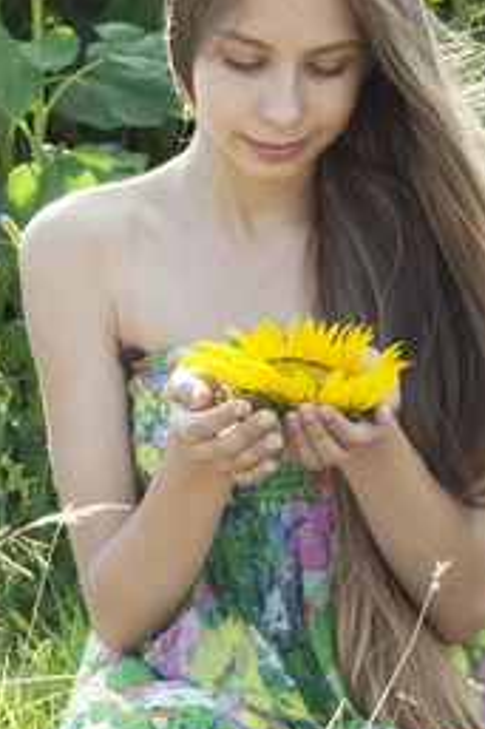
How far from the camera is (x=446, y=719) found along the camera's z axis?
256 centimetres

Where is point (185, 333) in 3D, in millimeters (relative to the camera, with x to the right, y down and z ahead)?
(-52, -29, 2629)

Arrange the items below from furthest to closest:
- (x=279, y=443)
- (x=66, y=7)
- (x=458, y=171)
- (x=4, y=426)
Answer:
(x=66, y=7) → (x=4, y=426) → (x=458, y=171) → (x=279, y=443)

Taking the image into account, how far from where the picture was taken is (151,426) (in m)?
2.61

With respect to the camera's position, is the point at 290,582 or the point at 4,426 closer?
the point at 290,582

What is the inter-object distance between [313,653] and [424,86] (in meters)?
0.52

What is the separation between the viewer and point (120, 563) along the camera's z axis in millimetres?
2446

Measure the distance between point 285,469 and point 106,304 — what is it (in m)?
0.23

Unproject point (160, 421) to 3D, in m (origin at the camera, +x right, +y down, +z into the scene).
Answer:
(-0.07, 0.05, 2.60)

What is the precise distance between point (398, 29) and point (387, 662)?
1.85 ft

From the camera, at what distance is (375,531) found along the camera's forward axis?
249 cm

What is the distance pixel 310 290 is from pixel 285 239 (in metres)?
0.06

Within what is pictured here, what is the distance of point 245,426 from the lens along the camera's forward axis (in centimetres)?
220

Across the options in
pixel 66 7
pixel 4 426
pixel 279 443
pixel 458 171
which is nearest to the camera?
pixel 279 443

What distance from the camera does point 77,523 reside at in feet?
8.53

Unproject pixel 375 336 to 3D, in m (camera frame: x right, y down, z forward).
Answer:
(0.12, -0.03, 2.64)

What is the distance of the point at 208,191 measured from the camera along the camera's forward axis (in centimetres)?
269

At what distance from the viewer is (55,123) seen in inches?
161

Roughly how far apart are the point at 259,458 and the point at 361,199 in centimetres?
52

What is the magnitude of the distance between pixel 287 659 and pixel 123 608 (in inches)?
7.1

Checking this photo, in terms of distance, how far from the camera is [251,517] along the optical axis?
8.51 feet

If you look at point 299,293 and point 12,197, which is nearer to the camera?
point 299,293

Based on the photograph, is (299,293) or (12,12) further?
(12,12)
